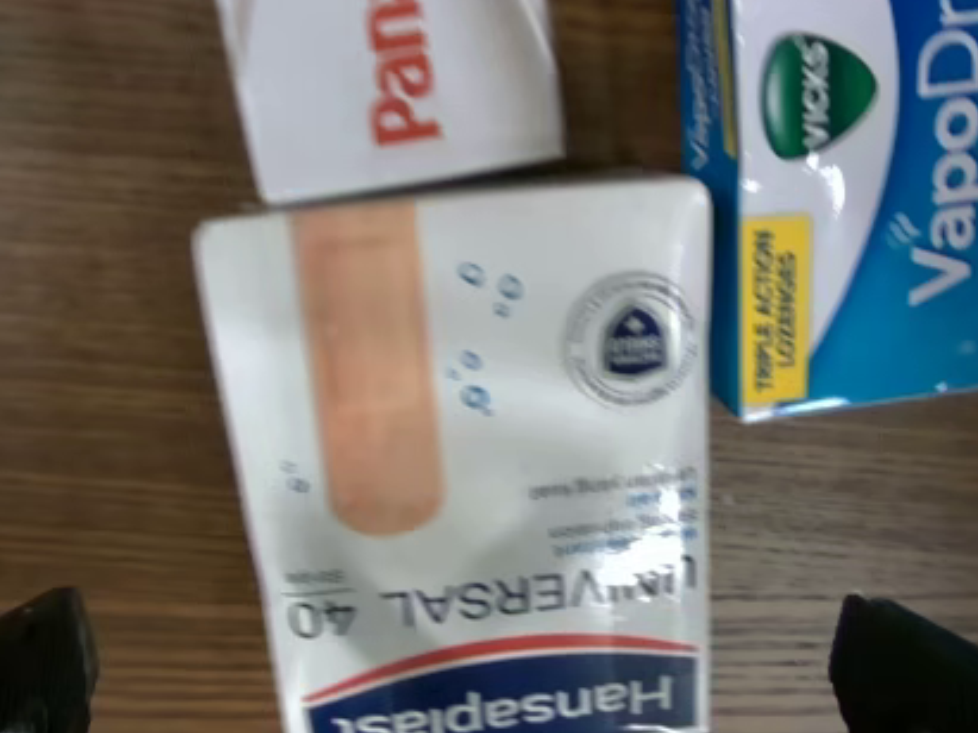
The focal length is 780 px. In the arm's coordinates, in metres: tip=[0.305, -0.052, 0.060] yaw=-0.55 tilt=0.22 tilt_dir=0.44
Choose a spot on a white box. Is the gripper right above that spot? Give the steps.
White box: at (381, 13)
Going straight down, the gripper lands at: (456, 500)
Gap right in the picture ~ -0.011 m
Gap up in the picture ~ 0.079 m
Picture right, in the arm's axes = (cos(yaw), sin(yaw)) = (cos(-0.55), sin(-0.55)) = (0.853, -0.523)
Picture up, in the arm's axes = (-sin(yaw), cos(yaw)) = (0.523, 0.853)
Move = gap right * picture right + gap up * picture up = -0.011 * (0.853, -0.523) + 0.079 * (0.523, 0.853) = (0.032, 0.073) m
New position = tip + move = (0.305, -0.052) + (0.032, 0.073) = (0.337, 0.021) m
Distance to move = sqrt(0.032**2 + 0.073**2) = 0.080 m
Lined up (within 0.02 m)? 0.080 >= 0.02, so no
